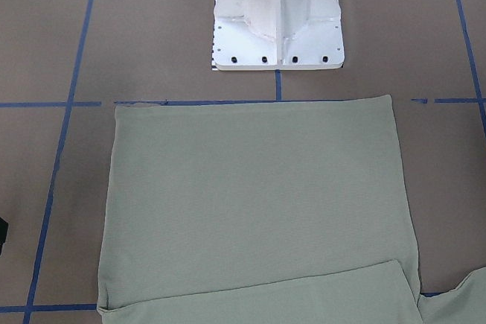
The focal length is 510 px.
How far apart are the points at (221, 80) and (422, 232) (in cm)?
49.5
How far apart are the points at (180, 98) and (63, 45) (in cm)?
26.9
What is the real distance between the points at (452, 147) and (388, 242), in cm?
23.9
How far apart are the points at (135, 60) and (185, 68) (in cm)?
10.3
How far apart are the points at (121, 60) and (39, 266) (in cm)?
44.0
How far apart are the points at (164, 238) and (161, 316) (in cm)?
13.5
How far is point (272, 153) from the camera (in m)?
0.947
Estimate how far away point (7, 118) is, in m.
0.962
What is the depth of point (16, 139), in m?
0.938
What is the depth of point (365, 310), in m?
0.828
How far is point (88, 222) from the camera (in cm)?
88.0
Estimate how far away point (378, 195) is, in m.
0.920
